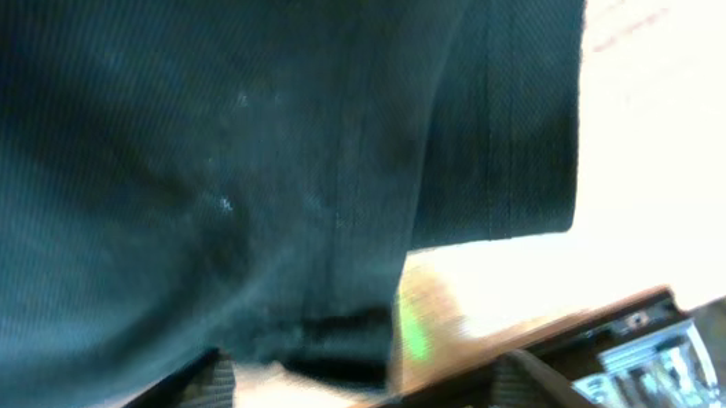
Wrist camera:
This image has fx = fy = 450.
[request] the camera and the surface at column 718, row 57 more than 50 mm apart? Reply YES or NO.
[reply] YES.
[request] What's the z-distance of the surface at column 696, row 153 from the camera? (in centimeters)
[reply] 15.2 cm.
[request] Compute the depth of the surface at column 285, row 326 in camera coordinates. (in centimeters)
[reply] Approximately 13.9 cm.
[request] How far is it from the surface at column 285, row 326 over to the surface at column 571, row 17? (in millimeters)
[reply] It comes to 113 mm.
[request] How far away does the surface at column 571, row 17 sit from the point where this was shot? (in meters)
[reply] The depth is 0.090 m.
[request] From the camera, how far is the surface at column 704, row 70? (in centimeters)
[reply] Maybe 12.2 cm.
